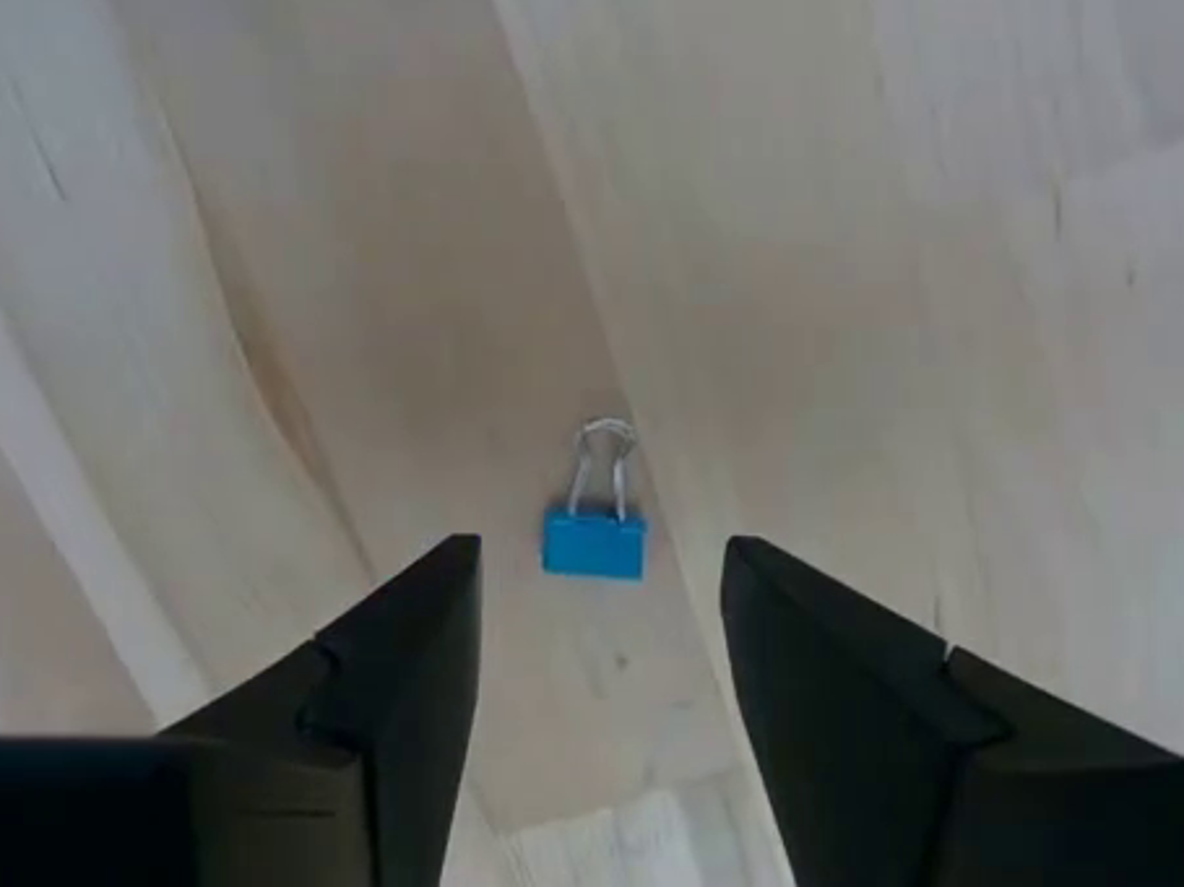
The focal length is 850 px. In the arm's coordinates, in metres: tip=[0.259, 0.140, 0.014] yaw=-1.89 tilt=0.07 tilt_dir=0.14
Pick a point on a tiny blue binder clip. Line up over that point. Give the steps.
Tiny blue binder clip: pixel (594, 539)
Where the gripper would land: (600, 501)
Offset right in the image ≈ 0.000 m
Offset up in the image ≈ -0.005 m
Image right, in the arm's axes = (cos(yaw), sin(yaw)) = (cos(-1.89), sin(-1.89)) = (-0.314, -0.949)
Image up, in the arm's axes = (-sin(yaw), cos(yaw)) = (0.949, -0.314)
Move = offset right × image right + offset up × image up = 0.000 × (-0.314, -0.949) + (-0.005) × (0.949, -0.314) = (-0.005, 0.002) m
Goal = tip + move = (0.259, 0.140) + (-0.005, 0.002) = (0.254, 0.142) m
Distance to move = √((-0.005)² + 0.002²) = 0.005 m
Lined up before the move (within 0.02 m)? 0.005 < 0.02, so yes
